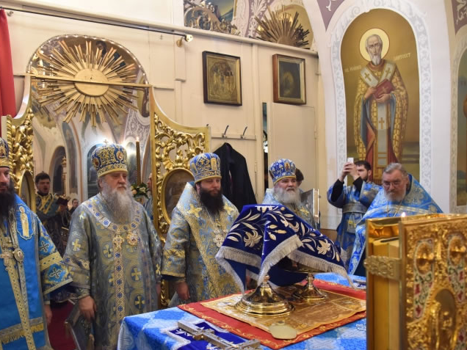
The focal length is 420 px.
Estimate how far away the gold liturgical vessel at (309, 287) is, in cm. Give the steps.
Opposite edges: (283, 294), (326, 294)
Physical size ≈ 20.4 cm
Apparent size = 326 − 283 = 43 px
Depth = focal length × physical size ÷ apparent size = 420 × 20.4 ÷ 43 = 199.3 cm
